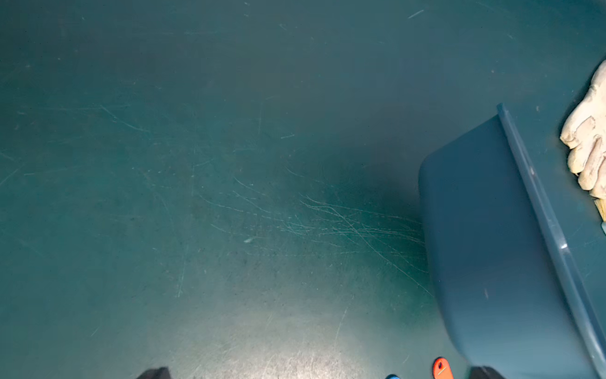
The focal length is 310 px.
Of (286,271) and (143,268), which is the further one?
(286,271)

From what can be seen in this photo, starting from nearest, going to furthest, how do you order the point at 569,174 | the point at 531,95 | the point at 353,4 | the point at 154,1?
the point at 154,1, the point at 353,4, the point at 531,95, the point at 569,174

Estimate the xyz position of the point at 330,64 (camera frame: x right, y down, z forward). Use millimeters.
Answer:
(25, -102, 272)

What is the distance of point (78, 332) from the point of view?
0.654 feet

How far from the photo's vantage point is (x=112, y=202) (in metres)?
0.21

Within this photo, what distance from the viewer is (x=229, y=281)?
23.5 cm

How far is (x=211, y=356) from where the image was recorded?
0.23m

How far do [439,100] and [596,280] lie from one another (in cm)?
39.4

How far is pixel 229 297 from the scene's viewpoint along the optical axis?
0.770 ft

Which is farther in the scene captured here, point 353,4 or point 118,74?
point 353,4

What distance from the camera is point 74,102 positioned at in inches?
7.91

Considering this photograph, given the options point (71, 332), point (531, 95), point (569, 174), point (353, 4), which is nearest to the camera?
point (71, 332)

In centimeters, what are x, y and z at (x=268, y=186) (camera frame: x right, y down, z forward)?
(-2.7, -0.2, 24.8)

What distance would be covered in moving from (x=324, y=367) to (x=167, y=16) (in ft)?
0.92

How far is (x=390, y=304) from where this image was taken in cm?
29.1

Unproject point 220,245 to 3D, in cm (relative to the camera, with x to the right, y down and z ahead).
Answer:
(-6.0, 3.9, 23.3)

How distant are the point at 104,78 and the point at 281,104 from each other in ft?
0.39

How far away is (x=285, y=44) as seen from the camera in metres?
0.26

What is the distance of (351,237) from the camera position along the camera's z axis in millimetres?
276

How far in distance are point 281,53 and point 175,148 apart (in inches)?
4.30

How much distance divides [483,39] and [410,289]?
11.13 inches

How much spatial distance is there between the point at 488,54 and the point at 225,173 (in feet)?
1.09

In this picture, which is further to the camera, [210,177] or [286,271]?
[286,271]
